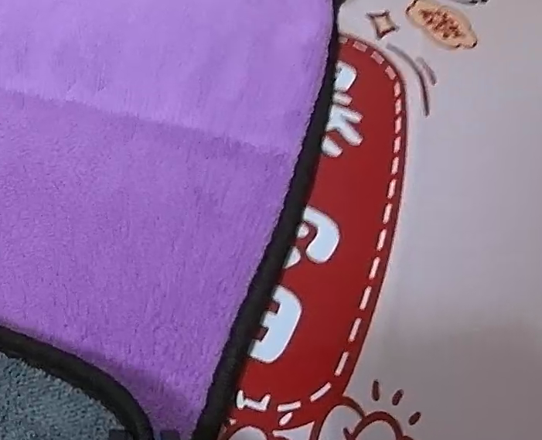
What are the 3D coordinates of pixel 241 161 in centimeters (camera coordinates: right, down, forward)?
(-1.1, -2.3, 18.9)

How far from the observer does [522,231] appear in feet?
0.676

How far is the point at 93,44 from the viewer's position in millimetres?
216

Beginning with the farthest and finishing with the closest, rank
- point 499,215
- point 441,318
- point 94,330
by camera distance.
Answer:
point 499,215
point 441,318
point 94,330

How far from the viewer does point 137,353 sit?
0.468ft

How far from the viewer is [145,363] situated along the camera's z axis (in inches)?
5.58

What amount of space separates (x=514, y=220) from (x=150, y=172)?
0.549ft

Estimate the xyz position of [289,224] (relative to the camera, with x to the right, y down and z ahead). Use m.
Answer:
(0.007, 0.002, 0.179)

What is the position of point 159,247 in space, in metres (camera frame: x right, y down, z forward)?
(-0.039, 0.009, 0.164)

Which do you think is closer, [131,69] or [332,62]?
[131,69]

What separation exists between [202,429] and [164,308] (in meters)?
0.042

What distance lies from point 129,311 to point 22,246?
4.9 centimetres

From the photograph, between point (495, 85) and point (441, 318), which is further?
point (495, 85)

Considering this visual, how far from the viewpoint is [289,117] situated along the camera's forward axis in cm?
20.5

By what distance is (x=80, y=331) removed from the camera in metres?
0.143

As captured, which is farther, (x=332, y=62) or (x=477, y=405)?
(x=332, y=62)

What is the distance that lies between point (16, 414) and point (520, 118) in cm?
28.9

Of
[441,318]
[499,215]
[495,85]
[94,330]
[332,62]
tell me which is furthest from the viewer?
[495,85]

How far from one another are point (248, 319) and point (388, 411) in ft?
0.193

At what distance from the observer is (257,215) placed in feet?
0.582

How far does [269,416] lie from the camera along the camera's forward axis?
5.65 inches

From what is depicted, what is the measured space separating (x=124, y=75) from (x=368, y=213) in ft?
0.404

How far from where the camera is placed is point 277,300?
16.5cm
